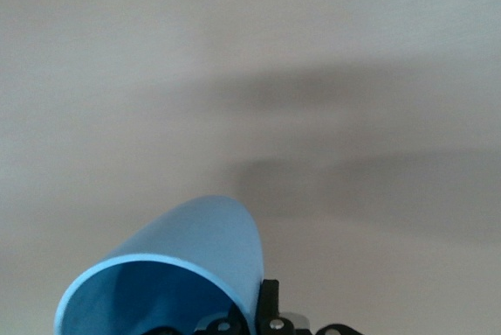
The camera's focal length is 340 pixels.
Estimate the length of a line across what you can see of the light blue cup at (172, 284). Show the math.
True size ≈ 7.0 cm
Edges: (77, 278), (258, 290)
Size in the image = sqrt((258 - 77)^2 + (290 - 278)^2) = 181 px
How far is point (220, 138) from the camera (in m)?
0.315
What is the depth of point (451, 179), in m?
0.266
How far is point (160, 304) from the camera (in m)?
0.188
